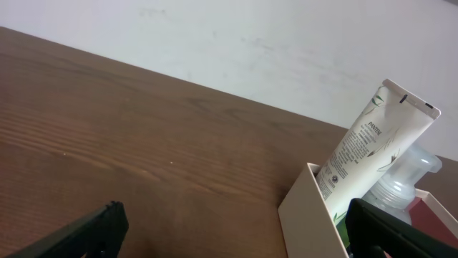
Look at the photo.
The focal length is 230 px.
the tube how wide
a) 1.5 centimetres b) 9.4 centimetres c) 2.8 centimetres d) 5.1 centimetres
Answer: d
Roughly how long would you say the tube is?
a) 26.7 centimetres b) 12.7 centimetres
Answer: b
How far is the tube from me, looking through this camera?
a) 10.3 centimetres b) 20.5 centimetres
Answer: b
